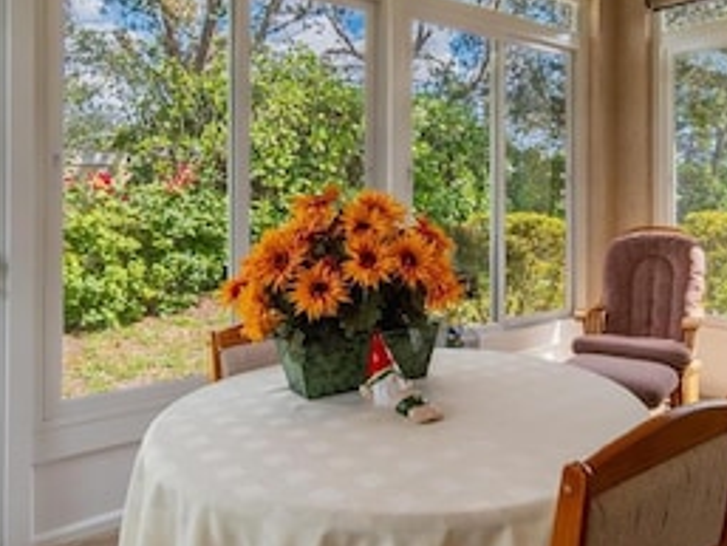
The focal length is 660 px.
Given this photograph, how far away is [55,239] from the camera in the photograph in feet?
7.98

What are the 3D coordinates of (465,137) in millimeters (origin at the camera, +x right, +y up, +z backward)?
(587, 763, -3528)

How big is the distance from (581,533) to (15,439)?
83.1 inches

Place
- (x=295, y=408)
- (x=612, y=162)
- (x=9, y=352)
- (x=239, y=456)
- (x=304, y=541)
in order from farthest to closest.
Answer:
(x=612, y=162)
(x=9, y=352)
(x=295, y=408)
(x=239, y=456)
(x=304, y=541)

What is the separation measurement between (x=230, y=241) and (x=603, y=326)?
6.48 ft

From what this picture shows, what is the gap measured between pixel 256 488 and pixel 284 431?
24 cm

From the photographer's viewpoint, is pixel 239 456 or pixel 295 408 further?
pixel 295 408

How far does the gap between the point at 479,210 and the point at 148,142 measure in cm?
183

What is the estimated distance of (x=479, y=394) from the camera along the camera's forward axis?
155cm

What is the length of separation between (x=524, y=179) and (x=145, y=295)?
87.4 inches

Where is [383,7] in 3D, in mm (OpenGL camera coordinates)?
(116, 1295, -3057)

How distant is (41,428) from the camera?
2.49 m

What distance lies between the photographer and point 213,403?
154 cm

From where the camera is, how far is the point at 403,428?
1340mm

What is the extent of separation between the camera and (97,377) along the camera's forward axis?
2.62 meters

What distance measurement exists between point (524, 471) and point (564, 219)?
10.3ft

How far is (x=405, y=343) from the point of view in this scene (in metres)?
1.52

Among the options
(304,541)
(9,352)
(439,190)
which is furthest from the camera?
(439,190)

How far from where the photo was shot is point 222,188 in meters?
2.76

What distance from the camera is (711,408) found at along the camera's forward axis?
0.99 meters

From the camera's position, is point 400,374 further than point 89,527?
No

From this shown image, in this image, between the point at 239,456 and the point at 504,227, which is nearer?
the point at 239,456

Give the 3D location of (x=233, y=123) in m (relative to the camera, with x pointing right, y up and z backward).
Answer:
(-0.51, 0.63, -2.74)
